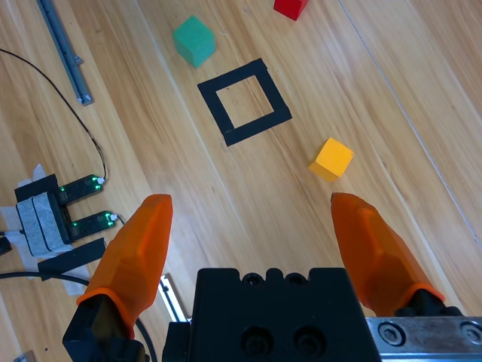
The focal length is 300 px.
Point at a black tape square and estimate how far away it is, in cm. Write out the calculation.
Position in the image: (257, 68)
Opposite edges: (213, 115), (276, 87)
Size in the image = sqrt((276 - 213)**2 + (115 - 87)**2) = 69 px
Real size ~ 10.1 cm
Depth = focal length * real size / size in the image = 300 * 10.1 / 69 = 43.9 cm
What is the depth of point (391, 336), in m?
0.075
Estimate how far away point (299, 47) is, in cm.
43.8
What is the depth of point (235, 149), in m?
0.412
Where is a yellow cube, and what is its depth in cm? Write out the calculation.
Position in the image: (335, 156)
Opposite edges: (321, 176), (343, 144)
Size in the image = sqrt((343 - 321)**2 + (176 - 144)**2) = 39 px
Real size ~ 5.0 cm
Depth = focal length * real size / size in the image = 300 * 5.0 / 39 = 38.5 cm
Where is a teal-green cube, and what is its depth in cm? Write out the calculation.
Position in the image: (194, 41)
Opposite edges: (181, 54), (207, 28)
Size in the image = sqrt((207 - 181)**2 + (54 - 28)**2) = 37 px
Real size ~ 5.1 cm
Depth = focal length * real size / size in the image = 300 * 5.1 / 37 = 41.4 cm
